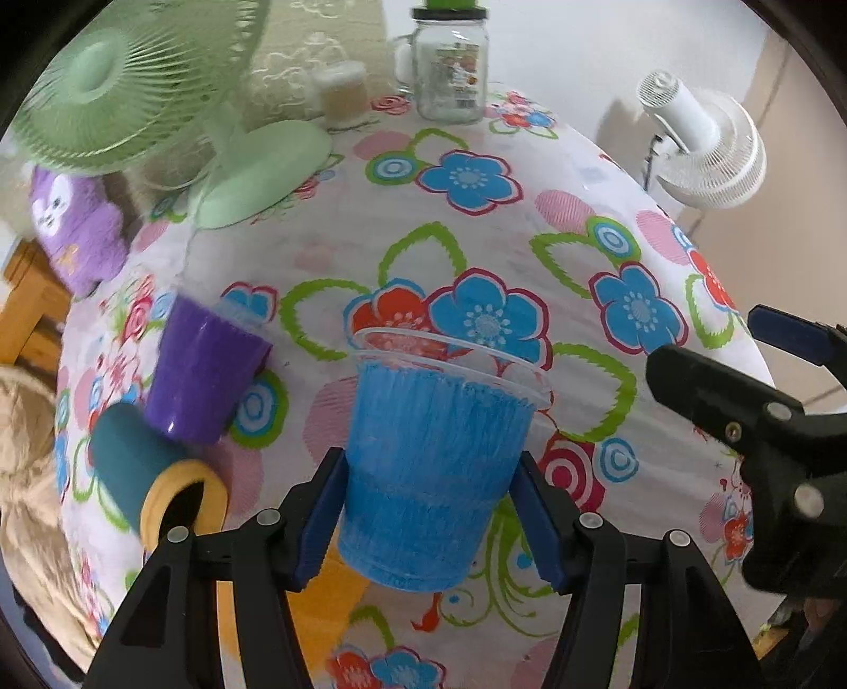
Suppose a robot must pull the purple cup located at [210, 360], not push it, so it lines up with the image centre. Which side of the purple cup located at [210, 360] should the gripper hold, right or left? Return JSON.
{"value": "right"}
If a person looks straight into the lens, is the purple cup located at [210, 360] on their right side relative to the blue plastic cup located at [442, 412]? Return JSON.
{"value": "yes"}
